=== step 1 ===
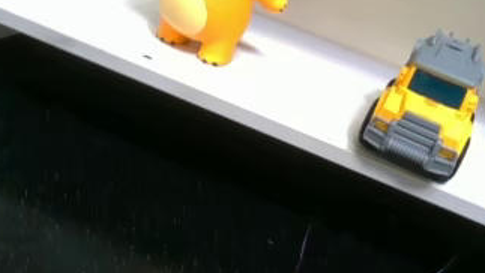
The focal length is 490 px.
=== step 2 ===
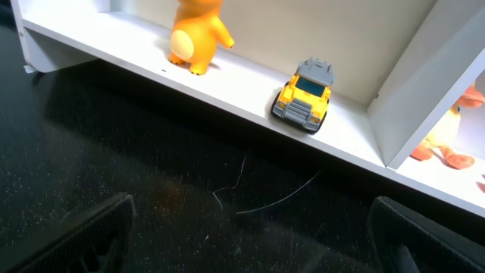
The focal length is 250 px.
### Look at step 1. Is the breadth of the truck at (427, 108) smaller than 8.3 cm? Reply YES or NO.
YES

